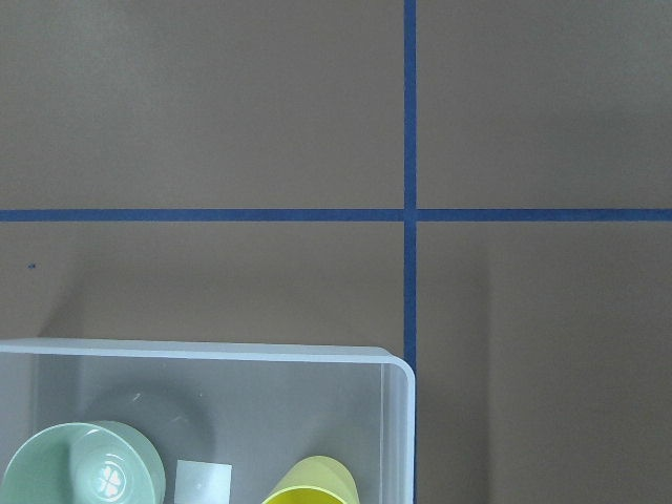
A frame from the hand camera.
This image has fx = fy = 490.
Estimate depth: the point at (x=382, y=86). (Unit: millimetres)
399 millimeters
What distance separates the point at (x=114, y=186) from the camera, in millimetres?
411 millimeters
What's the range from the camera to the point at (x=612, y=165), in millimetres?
382 millimeters
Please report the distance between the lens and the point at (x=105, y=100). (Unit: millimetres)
415 millimeters
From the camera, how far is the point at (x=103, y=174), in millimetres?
412 millimeters
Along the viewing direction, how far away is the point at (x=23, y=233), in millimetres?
415 millimeters
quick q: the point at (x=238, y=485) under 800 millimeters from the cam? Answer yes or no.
yes
